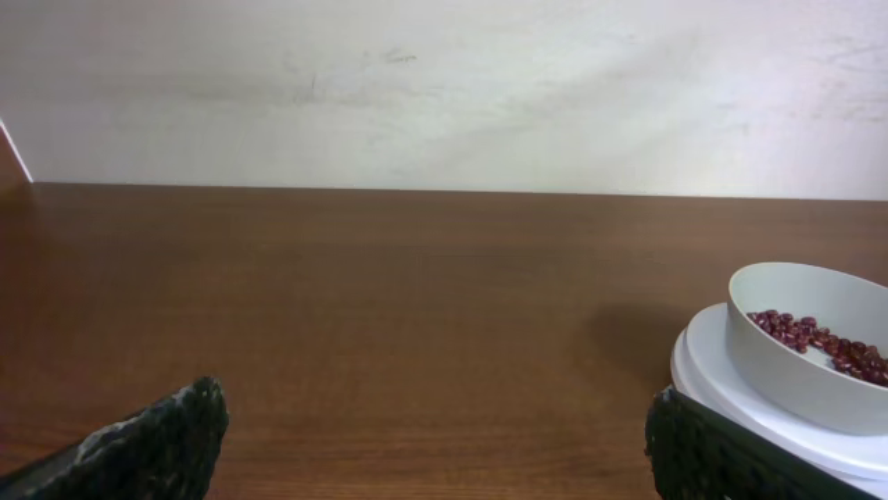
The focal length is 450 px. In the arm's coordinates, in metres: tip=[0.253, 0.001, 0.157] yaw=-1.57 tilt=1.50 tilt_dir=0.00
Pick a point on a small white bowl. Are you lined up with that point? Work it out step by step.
Small white bowl: at (840, 402)
Going straight down, the gripper lands: below the picture
Offset right in the picture ~ 0.204 m
Offset up in the picture ~ 0.095 m
Picture right, in the arm's axes = (cos(yaw), sin(yaw)) = (cos(-1.57), sin(-1.57)) = (0.001, -1.000)
Picture up, in the arm's axes = (-sin(yaw), cos(yaw)) = (1.000, 0.001)
Move = offset right * picture right + offset up * picture up = 0.204 * (0.001, -1.000) + 0.095 * (1.000, 0.001) = (0.095, -0.204) m
Goal = tip + move = (0.253, 0.001) + (0.095, -0.204) = (0.348, -0.203) m
Length of the move = sqrt(0.095**2 + (-0.204)**2) = 0.225 m
Lined up (within 0.02 m)? 0.225 >= 0.02, so no
